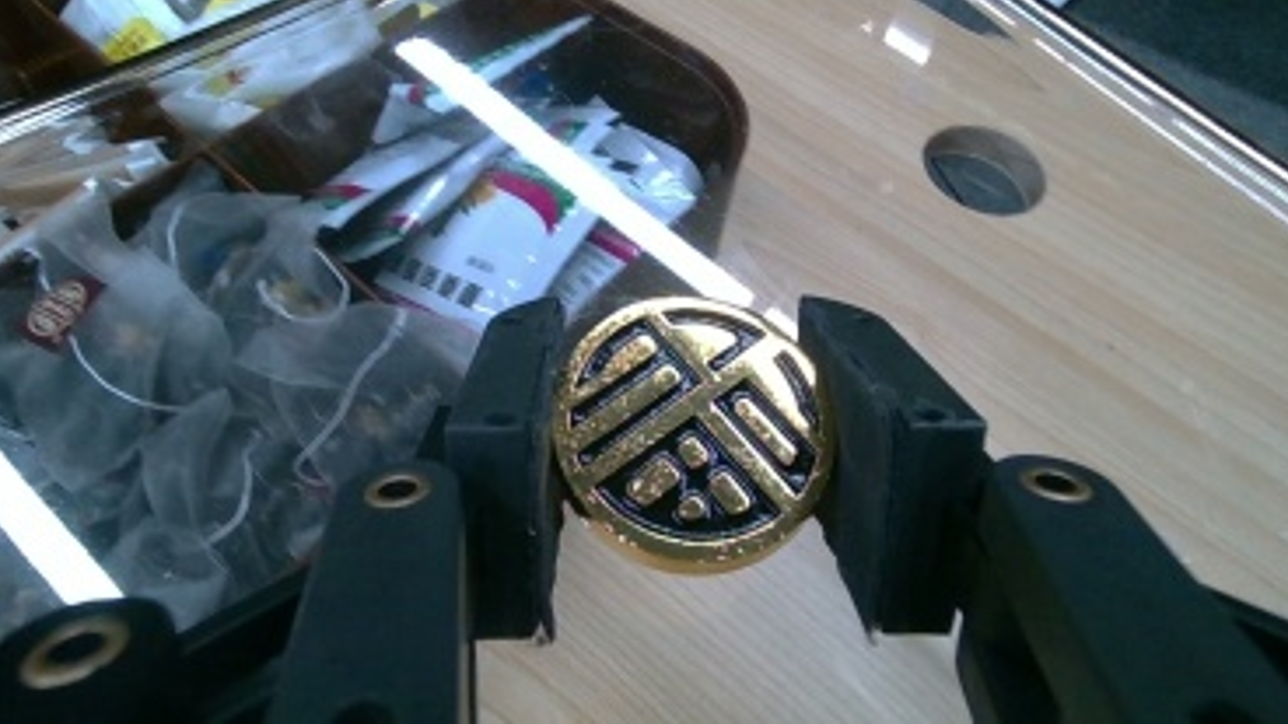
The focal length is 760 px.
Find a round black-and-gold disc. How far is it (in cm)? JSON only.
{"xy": [694, 449], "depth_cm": 8.9}
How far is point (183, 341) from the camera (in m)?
0.185
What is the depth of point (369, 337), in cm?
19.0
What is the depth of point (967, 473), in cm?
7.3
